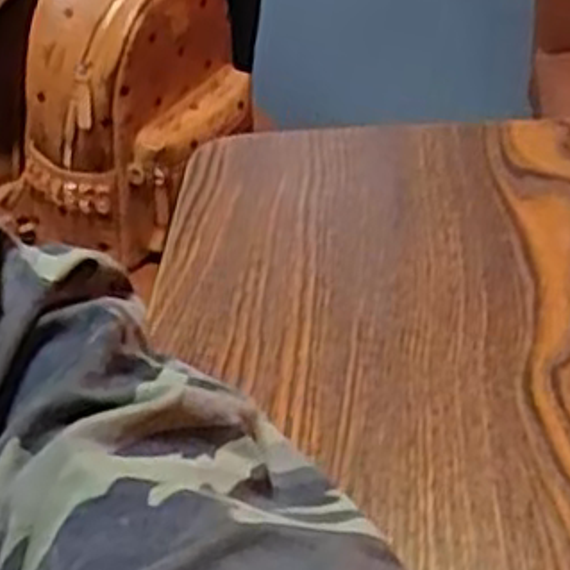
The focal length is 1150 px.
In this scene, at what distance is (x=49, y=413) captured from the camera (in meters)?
0.314

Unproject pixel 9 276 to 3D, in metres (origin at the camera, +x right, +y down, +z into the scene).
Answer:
(-0.083, -0.003, 0.343)

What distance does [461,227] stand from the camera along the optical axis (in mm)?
490

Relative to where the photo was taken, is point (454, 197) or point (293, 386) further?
point (454, 197)

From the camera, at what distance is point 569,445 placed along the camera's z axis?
37.7 cm

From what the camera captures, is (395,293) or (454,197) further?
(454,197)

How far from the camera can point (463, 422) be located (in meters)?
0.389

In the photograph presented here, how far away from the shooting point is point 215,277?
464 millimetres

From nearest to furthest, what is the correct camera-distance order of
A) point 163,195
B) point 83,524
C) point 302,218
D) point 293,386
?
point 83,524 → point 293,386 → point 302,218 → point 163,195

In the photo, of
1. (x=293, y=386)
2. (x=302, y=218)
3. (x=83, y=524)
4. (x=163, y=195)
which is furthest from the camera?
(x=163, y=195)

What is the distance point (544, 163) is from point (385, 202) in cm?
7.5

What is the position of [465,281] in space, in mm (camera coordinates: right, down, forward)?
(70, -1, 454)

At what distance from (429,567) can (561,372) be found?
0.098 metres

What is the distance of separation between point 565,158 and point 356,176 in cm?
9.3

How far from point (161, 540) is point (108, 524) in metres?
0.015

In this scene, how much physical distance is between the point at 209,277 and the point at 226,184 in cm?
8.8

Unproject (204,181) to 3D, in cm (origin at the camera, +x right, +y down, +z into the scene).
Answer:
(-3.8, -4.9, 54.5)

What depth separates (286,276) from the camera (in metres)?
0.463

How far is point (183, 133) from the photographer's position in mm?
1010

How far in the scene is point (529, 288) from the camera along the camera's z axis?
0.449m

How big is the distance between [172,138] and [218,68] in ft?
0.302

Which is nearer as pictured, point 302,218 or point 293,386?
point 293,386

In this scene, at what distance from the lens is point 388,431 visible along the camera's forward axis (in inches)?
15.34
